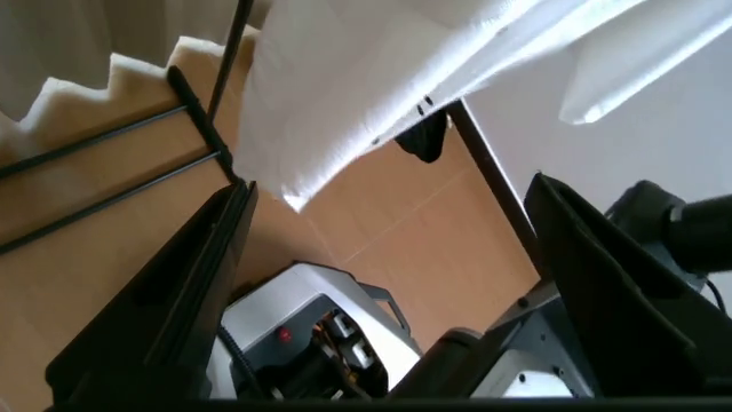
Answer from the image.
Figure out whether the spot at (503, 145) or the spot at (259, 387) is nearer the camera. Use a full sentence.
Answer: Depth-wise, of the spot at (259, 387) and the spot at (503, 145), the nearer is the spot at (259, 387).
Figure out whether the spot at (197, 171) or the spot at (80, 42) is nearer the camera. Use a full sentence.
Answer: Depth-wise, of the spot at (80, 42) and the spot at (197, 171), the nearer is the spot at (80, 42).
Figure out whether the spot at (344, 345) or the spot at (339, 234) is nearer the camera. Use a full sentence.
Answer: Depth-wise, of the spot at (339, 234) and the spot at (344, 345), the nearer is the spot at (344, 345).
